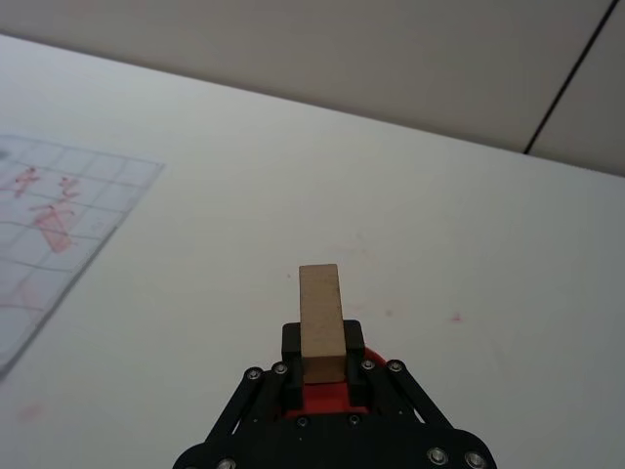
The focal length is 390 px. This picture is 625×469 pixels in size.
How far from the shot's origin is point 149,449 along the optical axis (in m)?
0.178

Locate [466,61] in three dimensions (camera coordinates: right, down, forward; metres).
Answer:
(0.138, -0.155, 0.340)

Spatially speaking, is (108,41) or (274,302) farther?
(108,41)

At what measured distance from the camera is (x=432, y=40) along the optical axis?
1.101 feet

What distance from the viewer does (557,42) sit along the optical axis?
1.020 ft

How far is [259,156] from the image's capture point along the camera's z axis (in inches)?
13.42

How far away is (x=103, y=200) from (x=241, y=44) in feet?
0.691

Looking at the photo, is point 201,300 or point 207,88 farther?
point 207,88

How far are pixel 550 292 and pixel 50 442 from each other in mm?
308

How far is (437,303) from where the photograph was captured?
0.253 m

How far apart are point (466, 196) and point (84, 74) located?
1.296ft

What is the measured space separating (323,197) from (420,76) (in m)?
0.158

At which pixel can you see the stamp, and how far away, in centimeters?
(321, 317), 16.5 centimeters

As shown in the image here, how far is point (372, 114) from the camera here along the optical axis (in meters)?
0.403

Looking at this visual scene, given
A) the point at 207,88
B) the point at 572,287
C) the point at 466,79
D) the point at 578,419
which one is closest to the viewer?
the point at 578,419

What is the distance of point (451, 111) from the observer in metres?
0.378

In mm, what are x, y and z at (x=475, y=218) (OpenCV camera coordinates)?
(135, -14, 315)

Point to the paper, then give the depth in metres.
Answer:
(49,254), 0.247 metres

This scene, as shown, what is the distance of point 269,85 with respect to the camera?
40.9 centimetres

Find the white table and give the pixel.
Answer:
[411,243]
